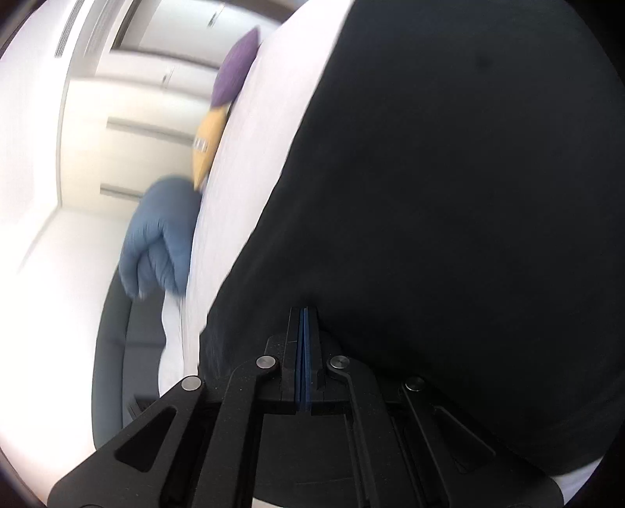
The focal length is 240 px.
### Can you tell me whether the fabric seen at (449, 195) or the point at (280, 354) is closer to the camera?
the fabric seen at (449, 195)

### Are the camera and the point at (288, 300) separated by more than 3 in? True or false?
true

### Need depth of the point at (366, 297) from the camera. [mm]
103 mm

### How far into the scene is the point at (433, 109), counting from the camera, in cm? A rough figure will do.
7 cm

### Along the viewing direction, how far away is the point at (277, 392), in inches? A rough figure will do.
3 in

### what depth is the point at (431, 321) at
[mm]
78 mm

